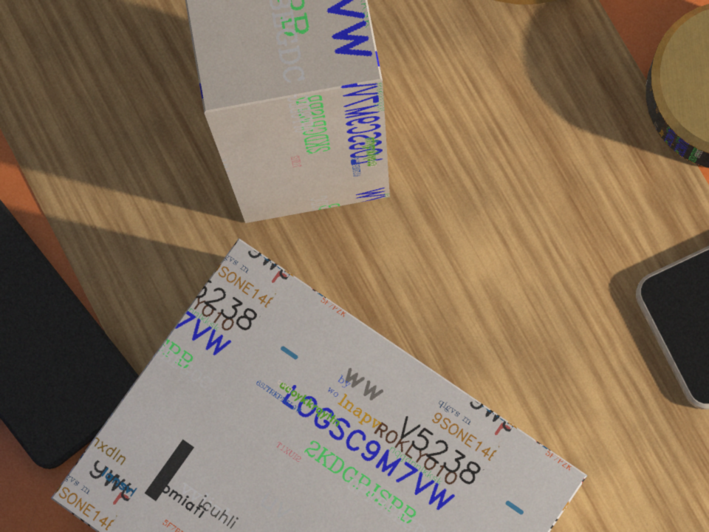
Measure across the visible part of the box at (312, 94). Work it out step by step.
Real span ≈ 7.8 cm
Opposite edges: (205, 113), (382, 83)
Span in the image = √((382 - 205)² + (113 - 83)²) = 180 px
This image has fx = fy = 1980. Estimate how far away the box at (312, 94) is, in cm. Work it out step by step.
Depth = focal length · real span / span in the image = 1980 · 7.8 / 180 = 85.8 cm
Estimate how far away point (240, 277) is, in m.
0.989
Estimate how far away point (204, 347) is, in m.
0.982
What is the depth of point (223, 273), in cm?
99.0
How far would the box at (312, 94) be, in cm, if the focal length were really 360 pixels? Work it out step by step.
Depth = focal length · real span / span in the image = 360 · 7.8 / 180 = 15.6 cm
